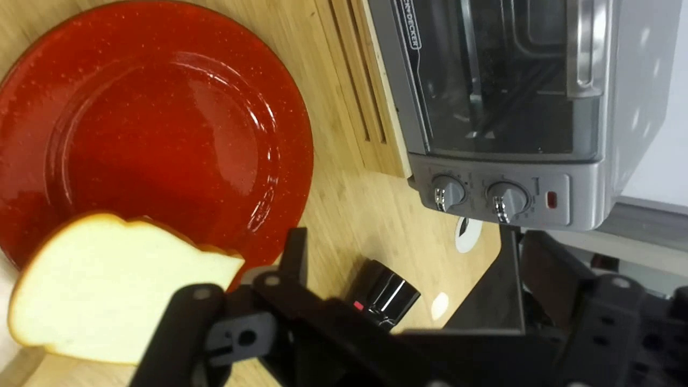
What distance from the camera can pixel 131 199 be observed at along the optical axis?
0.304m

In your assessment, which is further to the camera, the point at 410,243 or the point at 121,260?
the point at 410,243

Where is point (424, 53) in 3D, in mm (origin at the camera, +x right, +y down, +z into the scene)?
(79, -142, 393)

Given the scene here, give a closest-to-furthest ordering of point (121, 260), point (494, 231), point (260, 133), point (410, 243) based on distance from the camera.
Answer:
point (121, 260)
point (260, 133)
point (410, 243)
point (494, 231)

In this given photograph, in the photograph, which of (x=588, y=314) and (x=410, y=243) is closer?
(x=588, y=314)

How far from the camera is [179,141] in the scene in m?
0.322

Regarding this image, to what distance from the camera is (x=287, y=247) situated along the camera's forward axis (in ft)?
0.448

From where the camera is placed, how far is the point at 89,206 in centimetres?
27.7

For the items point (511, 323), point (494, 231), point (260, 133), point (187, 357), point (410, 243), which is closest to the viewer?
point (187, 357)

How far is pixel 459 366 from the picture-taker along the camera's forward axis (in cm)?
8.5

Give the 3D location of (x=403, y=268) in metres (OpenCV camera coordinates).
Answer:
(0.092, 0.113, 0.616)

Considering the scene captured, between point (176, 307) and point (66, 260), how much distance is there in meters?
0.163

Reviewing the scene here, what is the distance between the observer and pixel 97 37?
0.834ft

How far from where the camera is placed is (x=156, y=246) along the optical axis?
0.249 metres

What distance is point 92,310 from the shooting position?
0.233m

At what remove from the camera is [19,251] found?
0.798ft

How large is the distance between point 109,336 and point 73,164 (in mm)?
115

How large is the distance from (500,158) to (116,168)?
1.122 ft

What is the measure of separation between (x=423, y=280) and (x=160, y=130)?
0.489 metres

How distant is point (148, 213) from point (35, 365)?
128mm

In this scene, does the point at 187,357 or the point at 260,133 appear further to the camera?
the point at 260,133

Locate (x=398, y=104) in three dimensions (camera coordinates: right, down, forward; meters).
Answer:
(0.056, -0.097, 0.416)

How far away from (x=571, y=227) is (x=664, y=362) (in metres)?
0.305
